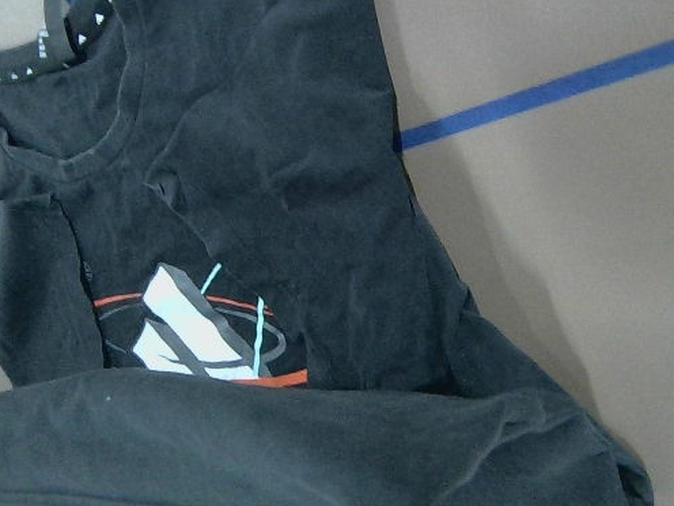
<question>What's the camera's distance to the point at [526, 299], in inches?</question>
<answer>Somewhere near 12.8 inches.</answer>
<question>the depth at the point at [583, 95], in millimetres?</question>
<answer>Roughly 282 millimetres.</answer>
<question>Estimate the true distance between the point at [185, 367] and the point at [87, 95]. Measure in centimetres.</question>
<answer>About 20.3 centimetres apart.</answer>
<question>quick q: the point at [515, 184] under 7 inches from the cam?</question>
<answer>no</answer>
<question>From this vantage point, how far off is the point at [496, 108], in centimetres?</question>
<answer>Its depth is about 30.2 centimetres.</answer>
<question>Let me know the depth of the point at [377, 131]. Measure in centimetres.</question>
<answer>I'd say 32.5 centimetres.</answer>
